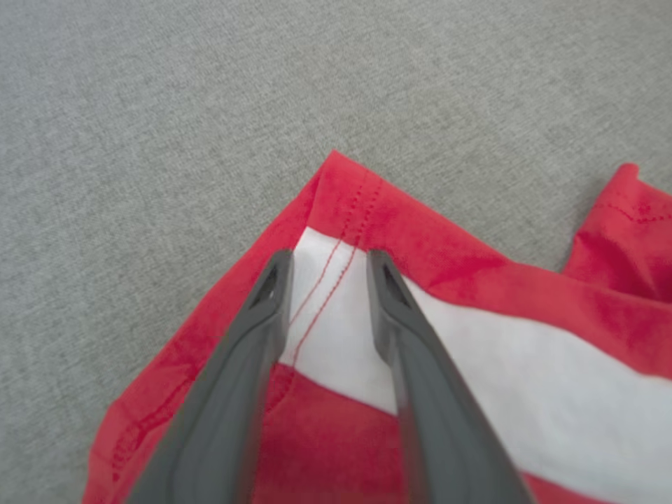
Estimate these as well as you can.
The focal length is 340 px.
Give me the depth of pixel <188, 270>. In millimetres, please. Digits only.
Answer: 99
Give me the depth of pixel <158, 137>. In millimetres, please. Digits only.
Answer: 112
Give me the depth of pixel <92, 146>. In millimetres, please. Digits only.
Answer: 109
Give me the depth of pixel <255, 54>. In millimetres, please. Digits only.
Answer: 127
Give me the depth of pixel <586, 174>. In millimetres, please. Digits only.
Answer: 123
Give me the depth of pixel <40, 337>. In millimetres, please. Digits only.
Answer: 89
